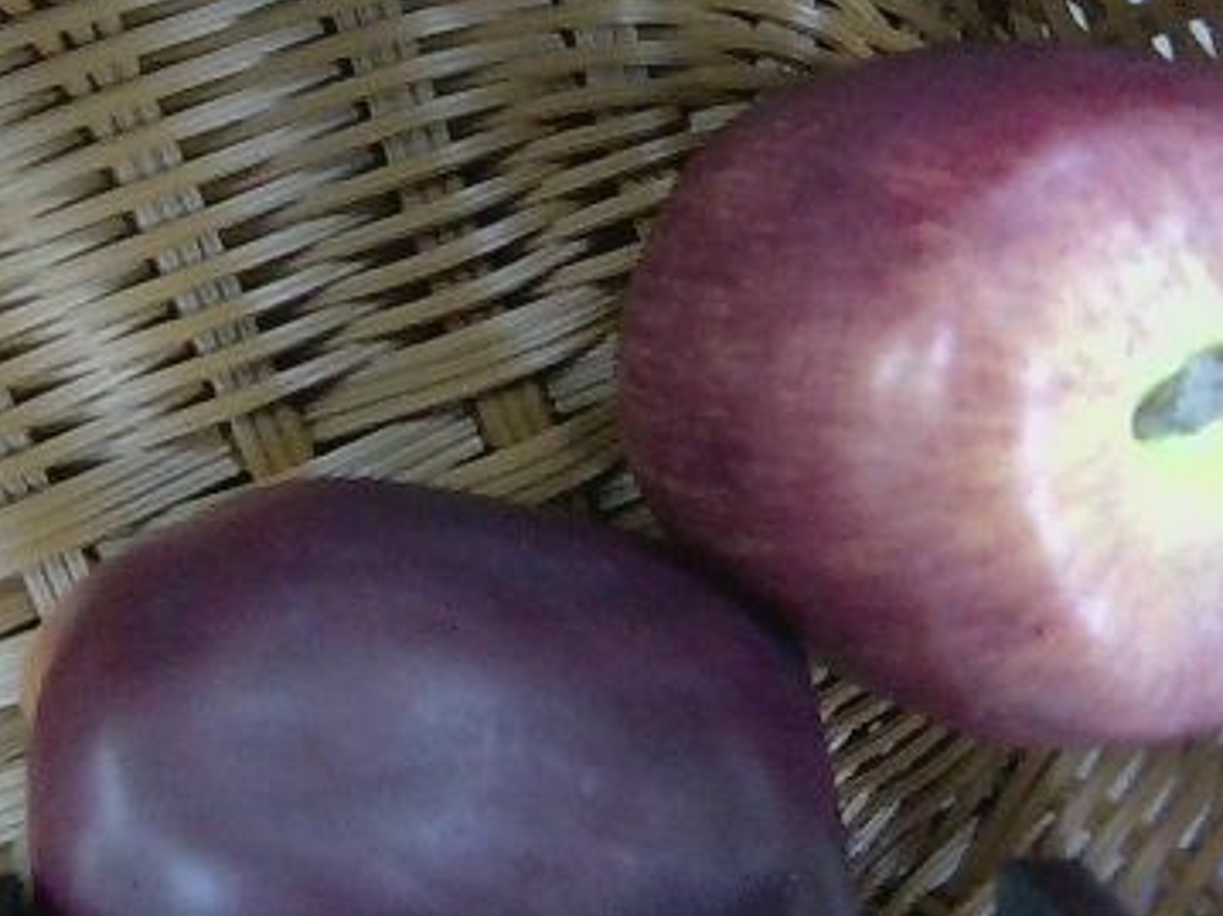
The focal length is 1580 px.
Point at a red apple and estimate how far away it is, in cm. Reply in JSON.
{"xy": [1040, 366], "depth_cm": 15.3}
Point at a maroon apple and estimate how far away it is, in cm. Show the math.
Position in the image: (434, 822)
Edge pixels: (32, 813), (836, 813)
Apparent size = 836 − 32 = 804 px
True size ≈ 8.0 cm
Depth = focal length × true size / apparent size = 1580 × 8.0 / 804 = 15.7 cm
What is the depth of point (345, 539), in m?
0.16
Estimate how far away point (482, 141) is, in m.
0.20
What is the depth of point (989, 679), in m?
0.16
